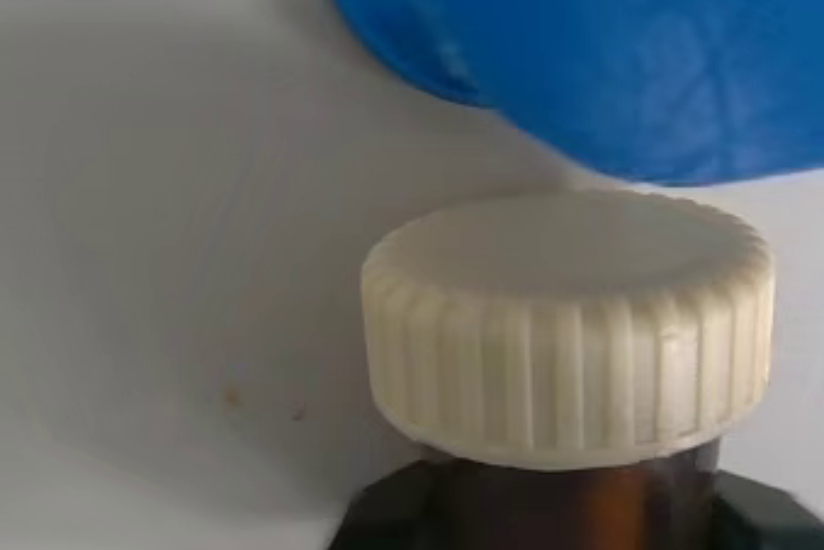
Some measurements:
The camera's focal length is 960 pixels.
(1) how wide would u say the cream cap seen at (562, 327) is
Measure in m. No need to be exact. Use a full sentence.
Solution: The estimated width of the cream cap seen at (562, 327) is 0.03 metres.
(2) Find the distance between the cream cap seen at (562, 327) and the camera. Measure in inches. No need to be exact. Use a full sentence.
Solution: Relative to the camera, the cream cap seen at (562, 327) sits at a depth of 3 inches.
